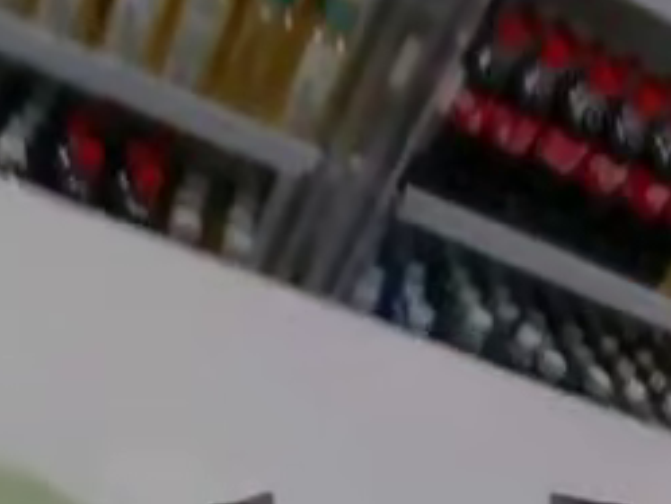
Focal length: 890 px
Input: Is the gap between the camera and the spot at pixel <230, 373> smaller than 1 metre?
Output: yes
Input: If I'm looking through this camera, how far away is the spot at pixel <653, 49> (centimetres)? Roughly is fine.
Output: roughly 140 centimetres
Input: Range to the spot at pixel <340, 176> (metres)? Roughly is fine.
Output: roughly 1.02 metres
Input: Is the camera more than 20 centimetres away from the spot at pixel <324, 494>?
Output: yes
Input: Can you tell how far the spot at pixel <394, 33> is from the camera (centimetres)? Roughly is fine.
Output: roughly 98 centimetres
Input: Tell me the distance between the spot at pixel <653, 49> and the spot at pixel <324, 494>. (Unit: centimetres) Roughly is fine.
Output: roughly 118 centimetres
